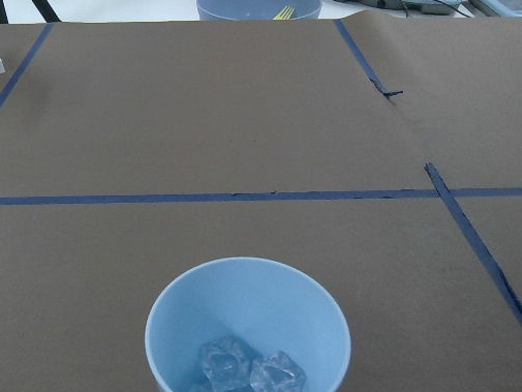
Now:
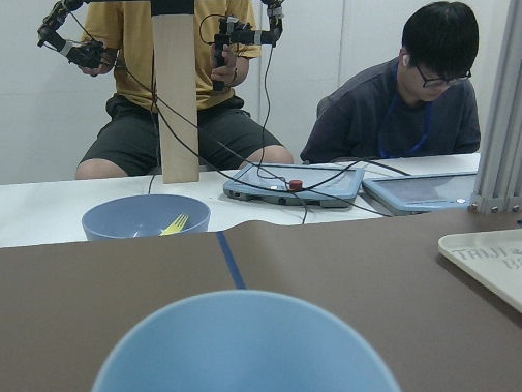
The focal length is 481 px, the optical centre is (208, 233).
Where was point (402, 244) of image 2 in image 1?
[519, 42]
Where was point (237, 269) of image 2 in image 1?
[361, 55]
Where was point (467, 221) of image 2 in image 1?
out of view
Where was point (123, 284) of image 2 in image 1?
[256, 58]
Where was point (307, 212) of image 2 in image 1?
[408, 16]
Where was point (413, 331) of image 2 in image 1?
out of view
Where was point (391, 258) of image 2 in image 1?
[507, 53]
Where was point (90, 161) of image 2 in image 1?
out of view
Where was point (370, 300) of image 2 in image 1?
[487, 85]
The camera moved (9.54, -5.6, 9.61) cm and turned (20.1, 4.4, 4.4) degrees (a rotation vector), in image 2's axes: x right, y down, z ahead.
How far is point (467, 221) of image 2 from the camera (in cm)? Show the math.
In image 1: out of view, so can't triangulate
Depth by eye: about 64.7 cm
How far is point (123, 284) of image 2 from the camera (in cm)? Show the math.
In image 1: (256, 58)
Lens distortion: small
Corrected for the turn = (256, 58) rotated by (-20.1, -4.4, -4.4) degrees = (210, 233)
Parallax in x = 210 - 123 = 87 px
Pixels from centre = 210 - 208 = 2 px
Depth = (focal length * move right - pixels from centre * move ahead) / parallax = (481 * 9.54 - 2 * 9.61) / 87 = (4588.74 - 19.22) / 87 = 4569.52 / 87 = 52.5 cm
